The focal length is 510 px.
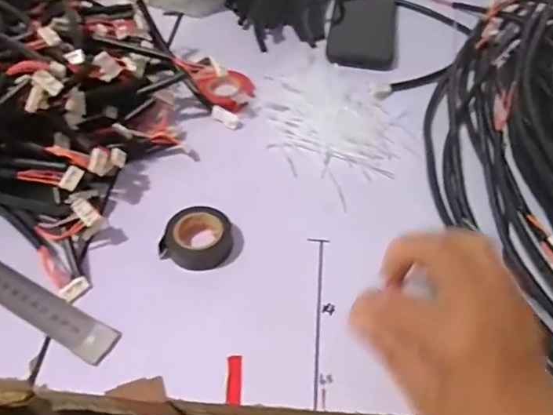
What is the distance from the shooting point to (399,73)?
563 millimetres

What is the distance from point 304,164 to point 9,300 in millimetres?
263

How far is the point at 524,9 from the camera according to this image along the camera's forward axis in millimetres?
636

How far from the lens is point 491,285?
0.846 ft

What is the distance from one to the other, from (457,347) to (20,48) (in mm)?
403

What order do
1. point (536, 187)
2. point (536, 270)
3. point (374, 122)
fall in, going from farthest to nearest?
point (374, 122) → point (536, 187) → point (536, 270)

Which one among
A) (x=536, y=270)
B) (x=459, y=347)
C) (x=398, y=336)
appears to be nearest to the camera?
(x=459, y=347)

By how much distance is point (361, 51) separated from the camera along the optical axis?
593 mm

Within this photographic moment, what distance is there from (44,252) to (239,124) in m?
0.212

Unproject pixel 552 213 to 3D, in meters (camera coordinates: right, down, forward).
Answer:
(0.233, 0.005, 0.421)

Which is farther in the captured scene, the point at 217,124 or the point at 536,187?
the point at 217,124

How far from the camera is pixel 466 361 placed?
0.235 metres

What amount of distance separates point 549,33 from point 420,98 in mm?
192

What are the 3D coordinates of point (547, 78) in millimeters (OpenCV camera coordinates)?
(271, -129, 498)

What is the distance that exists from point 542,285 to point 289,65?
13.53 inches

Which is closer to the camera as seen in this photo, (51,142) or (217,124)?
(51,142)

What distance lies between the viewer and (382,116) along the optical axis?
0.514 meters

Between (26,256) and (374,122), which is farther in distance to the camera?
(374,122)

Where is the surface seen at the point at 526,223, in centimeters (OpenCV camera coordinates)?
(21.0, 1.4, 42.0)

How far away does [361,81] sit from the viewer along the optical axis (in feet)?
1.781

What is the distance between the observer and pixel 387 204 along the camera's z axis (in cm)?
44.3

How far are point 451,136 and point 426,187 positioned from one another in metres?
0.076

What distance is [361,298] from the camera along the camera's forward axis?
0.978ft
